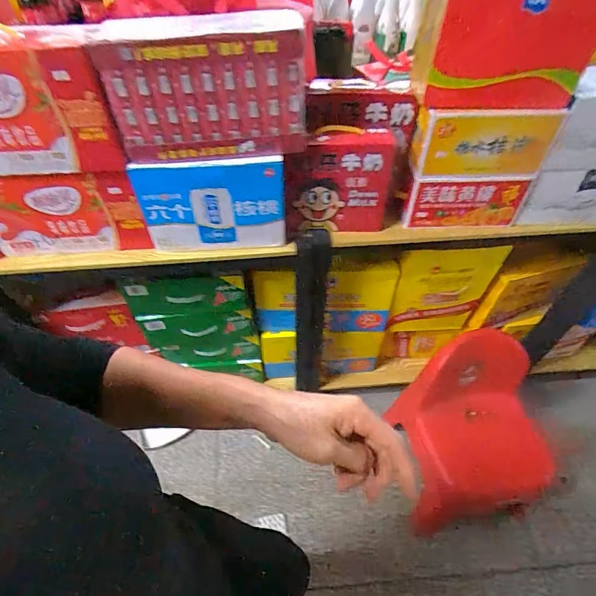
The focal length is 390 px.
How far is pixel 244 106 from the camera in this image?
2.184ft

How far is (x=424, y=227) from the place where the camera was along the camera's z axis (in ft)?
2.971

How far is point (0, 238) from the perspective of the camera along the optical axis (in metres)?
0.823

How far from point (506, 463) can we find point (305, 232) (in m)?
0.907

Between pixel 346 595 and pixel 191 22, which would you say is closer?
pixel 191 22

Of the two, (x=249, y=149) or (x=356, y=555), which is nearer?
(x=249, y=149)

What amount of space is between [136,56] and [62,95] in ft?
0.468

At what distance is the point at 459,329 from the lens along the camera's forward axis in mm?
1282

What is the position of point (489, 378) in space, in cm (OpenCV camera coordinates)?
(56.2, 23.5, 115.7)

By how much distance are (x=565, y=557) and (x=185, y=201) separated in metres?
1.508

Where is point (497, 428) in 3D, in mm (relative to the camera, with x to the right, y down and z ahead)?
(590, 388, 1166)

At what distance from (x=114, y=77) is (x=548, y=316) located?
4.370 ft

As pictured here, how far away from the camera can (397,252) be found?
3.136 ft

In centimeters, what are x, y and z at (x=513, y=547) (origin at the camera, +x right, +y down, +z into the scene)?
(66.3, 76.9, 121.4)

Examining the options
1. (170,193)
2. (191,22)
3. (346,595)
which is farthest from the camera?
(346,595)

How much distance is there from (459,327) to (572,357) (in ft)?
1.863

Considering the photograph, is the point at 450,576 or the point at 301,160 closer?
the point at 301,160

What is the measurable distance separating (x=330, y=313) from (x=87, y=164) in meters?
0.744

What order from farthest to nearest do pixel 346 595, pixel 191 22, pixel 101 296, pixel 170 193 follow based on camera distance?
pixel 346 595 > pixel 101 296 > pixel 170 193 > pixel 191 22

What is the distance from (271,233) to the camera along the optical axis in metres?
0.843

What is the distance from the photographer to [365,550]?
4.017 feet

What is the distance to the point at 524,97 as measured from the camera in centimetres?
72.1

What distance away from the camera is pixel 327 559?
3.988ft
